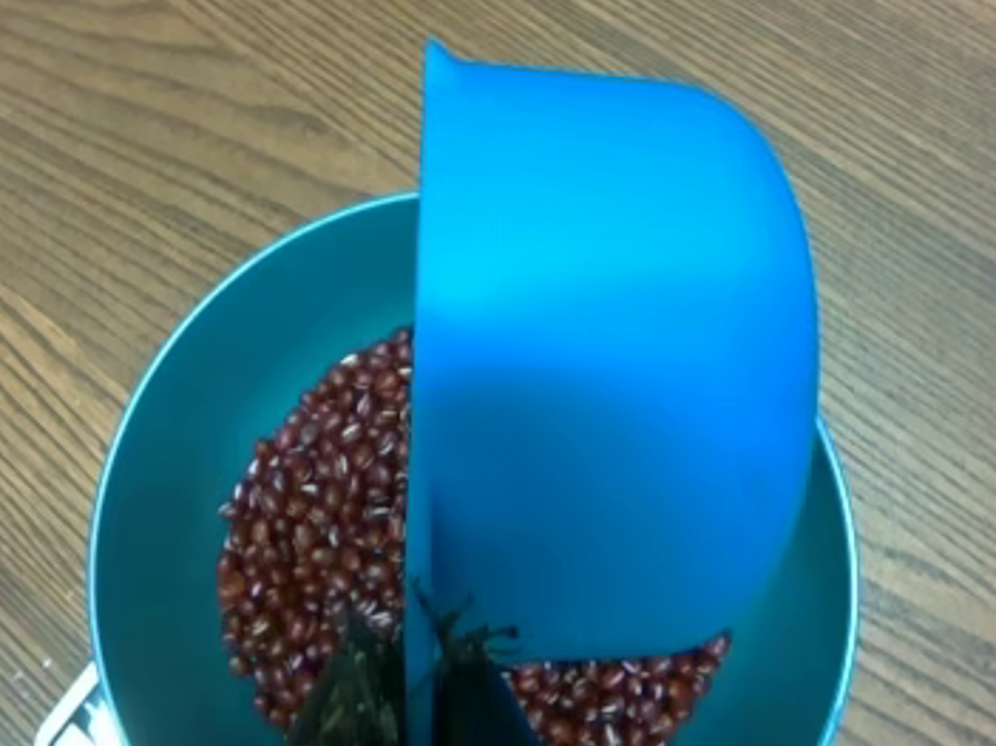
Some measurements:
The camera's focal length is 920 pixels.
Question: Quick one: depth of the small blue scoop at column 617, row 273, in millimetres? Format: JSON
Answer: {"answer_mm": 100}

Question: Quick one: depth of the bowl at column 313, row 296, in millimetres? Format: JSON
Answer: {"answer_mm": 242}

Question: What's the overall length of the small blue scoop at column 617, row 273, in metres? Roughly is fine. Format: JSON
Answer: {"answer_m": 0.07}

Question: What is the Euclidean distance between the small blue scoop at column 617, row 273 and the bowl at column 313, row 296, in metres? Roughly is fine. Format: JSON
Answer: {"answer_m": 0.15}

